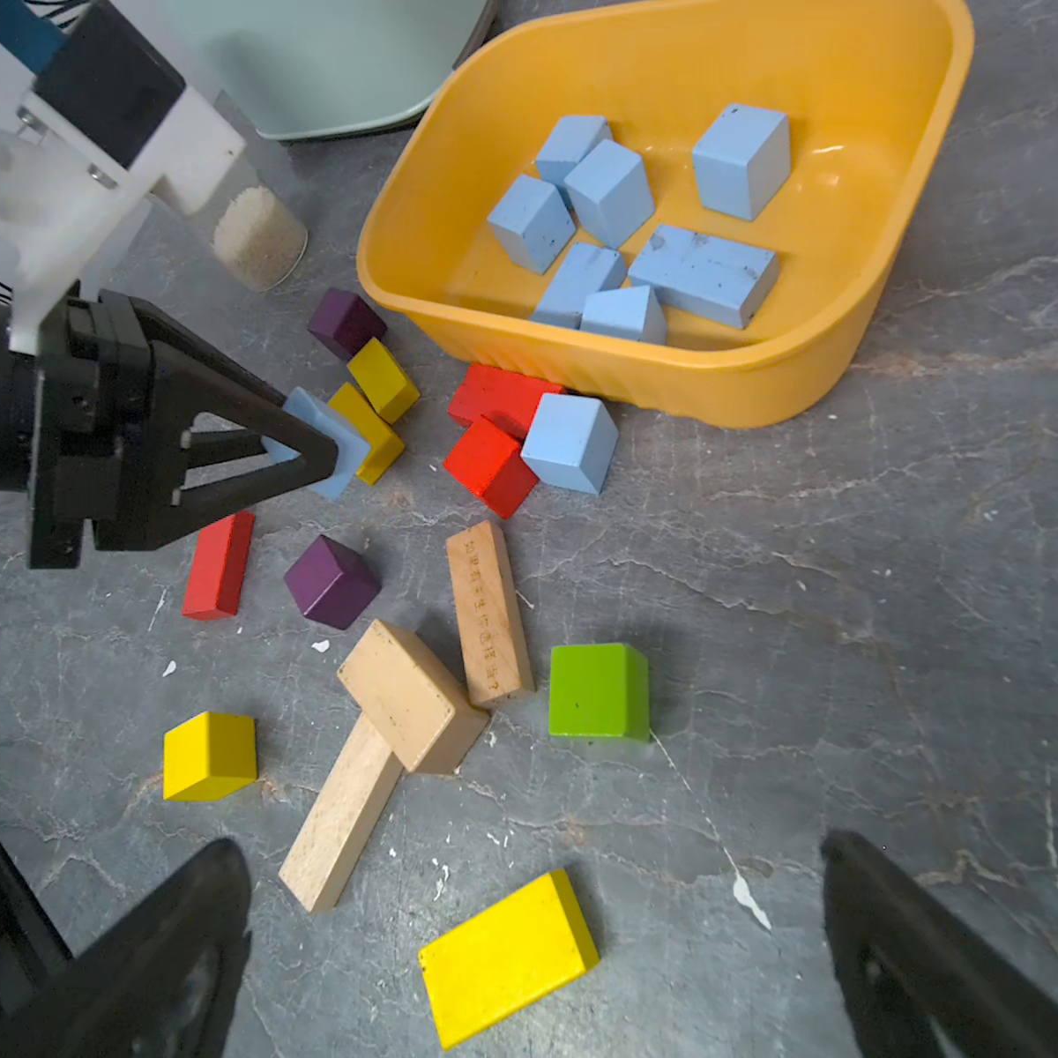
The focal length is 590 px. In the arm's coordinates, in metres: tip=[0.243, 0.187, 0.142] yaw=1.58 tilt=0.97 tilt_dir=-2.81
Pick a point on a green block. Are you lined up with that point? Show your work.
Green block: at (600, 677)
Spot straight below the gripper: (696, 844)
Offset right in the picture ≈ -0.023 m
Offset up in the picture ≈ 0.049 m
Picture right, in the arm's axes = (cos(yaw), sin(yaw)) = (cos(1.58), sin(1.58)) = (-0.009, 1.000)
Picture up, in the arm's axes = (-sin(yaw), cos(yaw)) = (-1.000, -0.009)
Move = offset right · picture right + offset up · picture up = -0.023 · (-0.009, 1.000) + 0.049 · (-1.000, -0.009) = (-0.049, -0.023) m
Goal = tip + move = (0.243, 0.187) + (-0.049, -0.023) = (0.194, 0.164) m
Length of the move = √((-0.049)² + (-0.023)²) = 0.054 m
Lined up (within 0.02 m)? 0.054 ≥ 0.02, so no
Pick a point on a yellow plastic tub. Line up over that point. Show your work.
Yellow plastic tub: at (860, 68)
Spot straight below the gripper: (696, 844)
Offset right in the picture ≈ 0.100 m
Offset up in the picture ≈ 0.259 m
Picture right, in the arm's axes = (cos(yaw), sin(yaw)) = (cos(1.58), sin(1.58)) = (-0.009, 1.000)
Picture up, in the arm's axes = (-sin(yaw), cos(yaw)) = (-1.000, -0.009)
Move = offset right · picture right + offset up · picture up = 0.100 · (-0.009, 1.000) + 0.259 · (-1.000, -0.009) = (-0.260, 0.098) m
Goal = tip + move = (0.243, 0.187) + (-0.260, 0.098) = (-0.017, 0.285) m
Length of the move = √((-0.260)² + 0.098²) = 0.278 m
Already lined up (within 0.02 m)? 0.278 ≥ 0.02, so no
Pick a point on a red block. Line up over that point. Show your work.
Red block: at (483, 460)
Spot straight below the gripper: (696, 844)
Offset right in the picture ≈ -0.074 m
Offset up in the picture ≈ 0.143 m
Picture right, in the arm's axes = (cos(yaw), sin(yaw)) = (cos(1.58), sin(1.58)) = (-0.009, 1.000)
Picture up, in the arm's axes = (-sin(yaw), cos(yaw)) = (-1.000, -0.009)
Move = offset right · picture right + offset up · picture up = -0.074 · (-0.009, 1.000) + 0.143 · (-1.000, -0.009) = (-0.142, -0.075) m
Goal = tip + move = (0.243, 0.187) + (-0.142, -0.075) = (0.101, 0.112) m
Length of the move = √((-0.142)² + (-0.075)²) = 0.161 m
Already lined up (within 0.02 m)? 0.161 ≥ 0.02, so no
